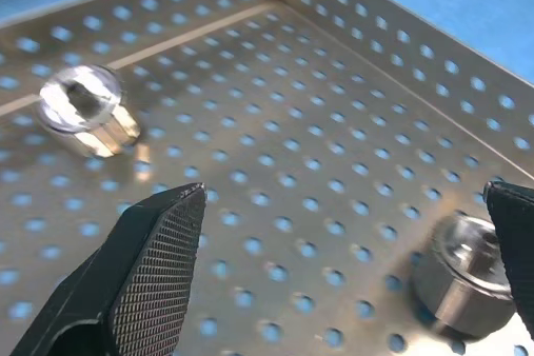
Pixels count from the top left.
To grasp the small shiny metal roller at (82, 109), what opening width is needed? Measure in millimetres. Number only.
36
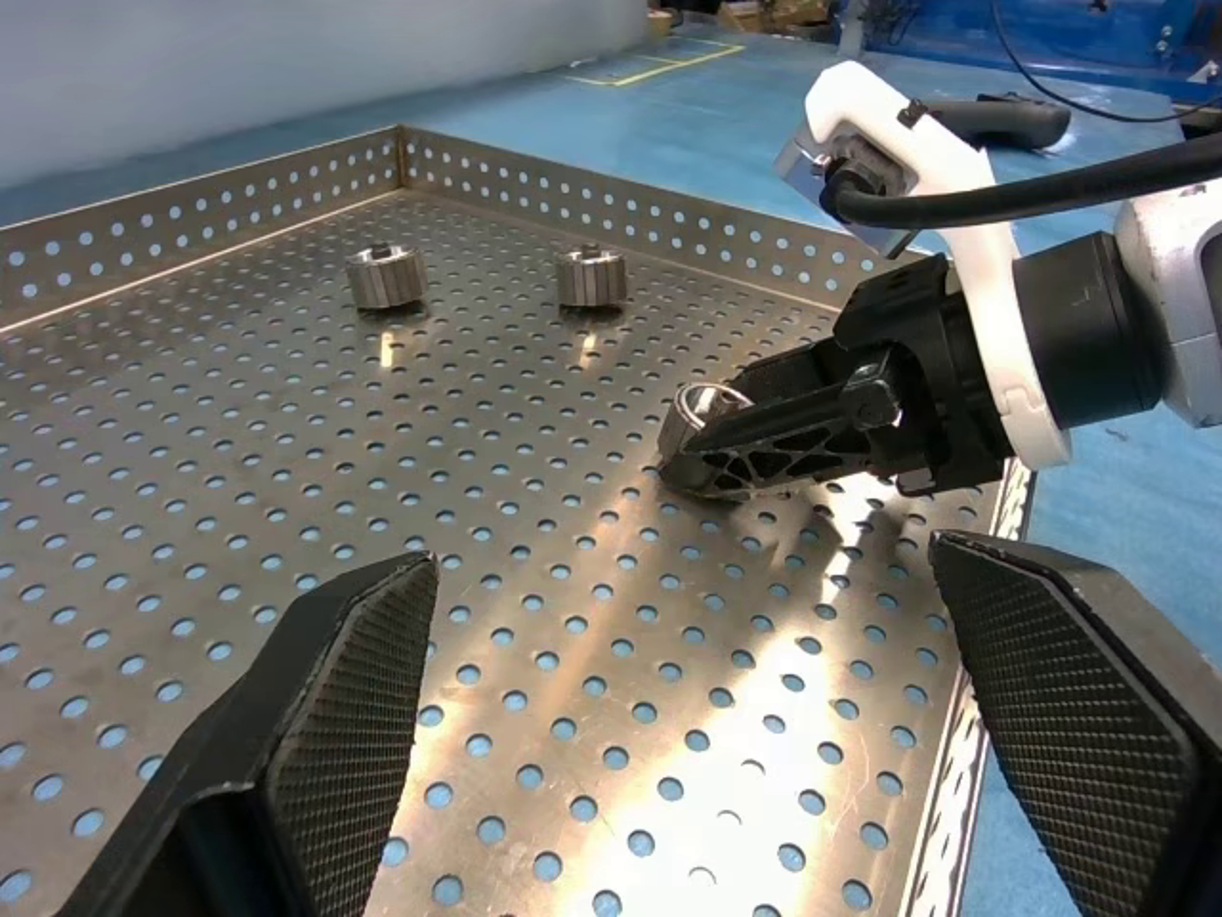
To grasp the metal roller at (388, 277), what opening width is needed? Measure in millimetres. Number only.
34
